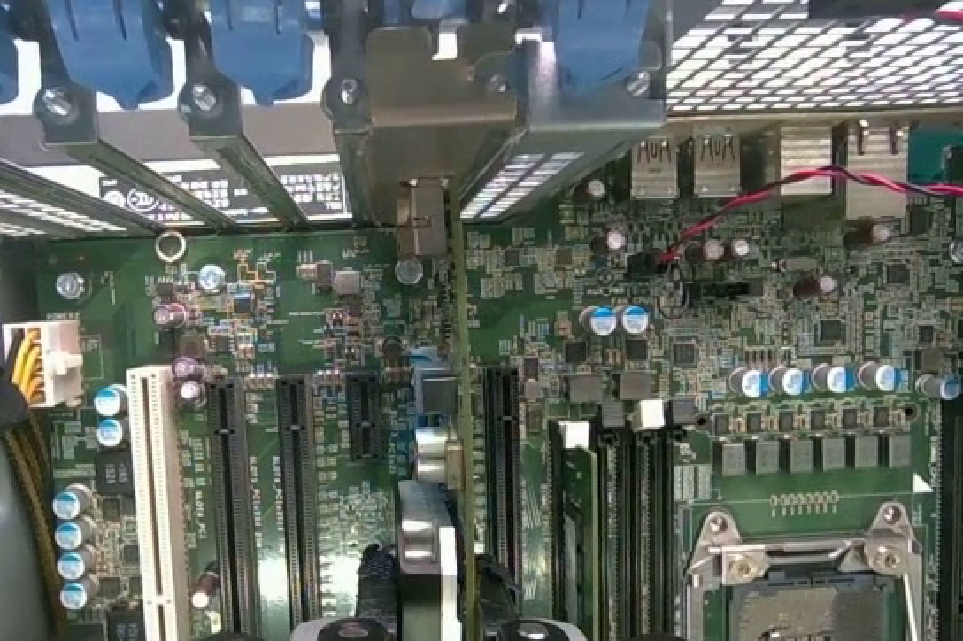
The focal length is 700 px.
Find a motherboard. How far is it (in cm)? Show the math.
Position in the image: (708, 429)
Opposite edges: (50, 414), (939, 470)
Span in pixels = sqrt((939 - 50)**2 + (470 - 414)**2) = 891 px
Real span ~ 27.5 cm
Depth = focal length * real span / span in pixels = 700 * 27.5 / 891 = 21.6 cm
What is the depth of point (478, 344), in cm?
21.0
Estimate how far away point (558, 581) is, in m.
0.215
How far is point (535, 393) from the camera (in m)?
0.211
